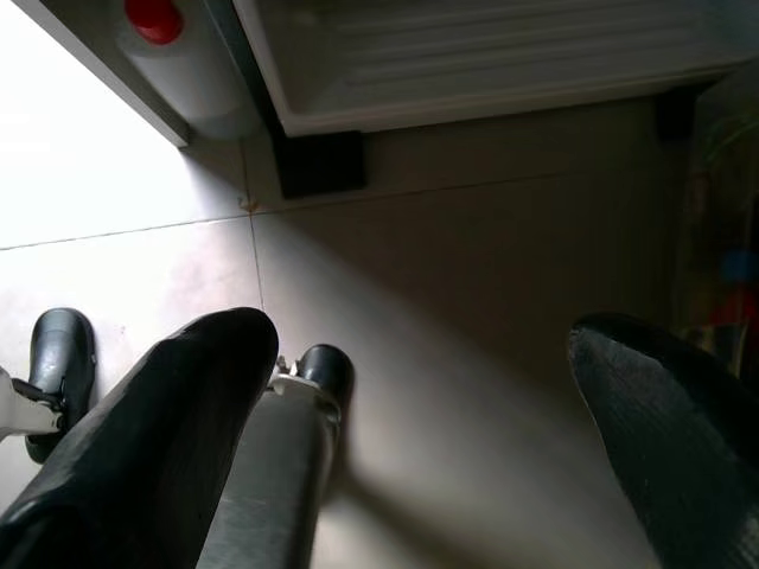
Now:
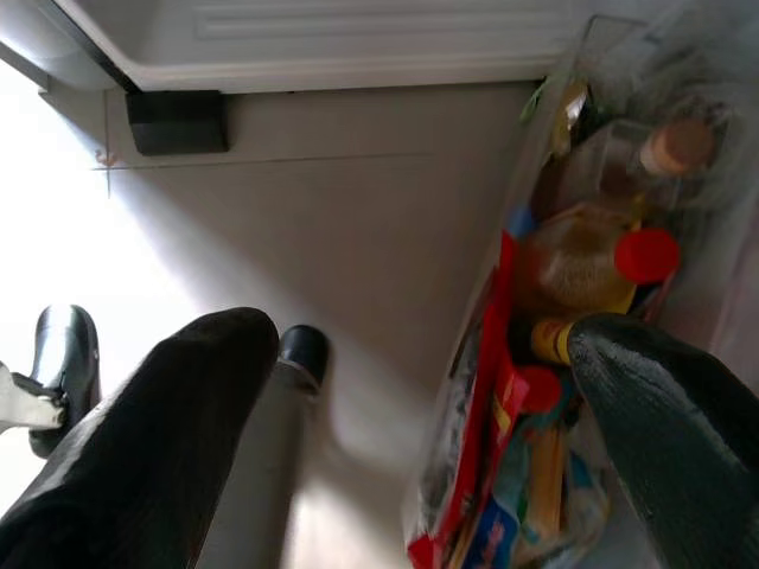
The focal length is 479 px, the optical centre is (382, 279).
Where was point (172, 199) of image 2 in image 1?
[315, 239]
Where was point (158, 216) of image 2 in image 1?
[302, 256]
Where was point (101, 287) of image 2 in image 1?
hidden
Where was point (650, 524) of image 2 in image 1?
on the gripper
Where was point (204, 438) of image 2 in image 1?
on the gripper
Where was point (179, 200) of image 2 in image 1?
[322, 240]
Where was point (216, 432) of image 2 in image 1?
on the gripper
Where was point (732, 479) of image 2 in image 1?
on the gripper
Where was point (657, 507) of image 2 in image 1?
on the gripper
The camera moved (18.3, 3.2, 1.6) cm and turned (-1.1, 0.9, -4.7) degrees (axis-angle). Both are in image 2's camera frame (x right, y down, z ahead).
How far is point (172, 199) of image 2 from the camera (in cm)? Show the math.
In image 1: (315, 239)
Lens distortion: small
Corrected for the turn = (315, 239) rotated by (1.1, -0.9, 4.7) degrees = (311, 224)
Shift in x = 311 - 172 = 139 px
Pixels from centre = 311 - 382 = -71 px
Depth = (focal length · move right - pixels from centre · move ahead) / shift = (479 · 18.3 - (-71) · 1.6) / 139 = (8765.7 - (-113.6)) / 139 = 8879.3 / 139 = 63.9 cm
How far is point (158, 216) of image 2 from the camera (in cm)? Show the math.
In image 1: (302, 256)
Lens distortion: small
Corrected for the turn = (302, 256) rotated by (1.1, -0.9, 4.7) degrees = (297, 240)
Shift in x = 297 - 158 = 139 px
Pixels from centre = 297 - 382 = -85 px
Depth = (focal length · move right - pixels from centre · move ahead) / shift = (479 · 18.3 - (-85) · 1.6) / 139 = (8765.7 - (-136)) / 139 = 8901.7 / 139 = 64.0 cm
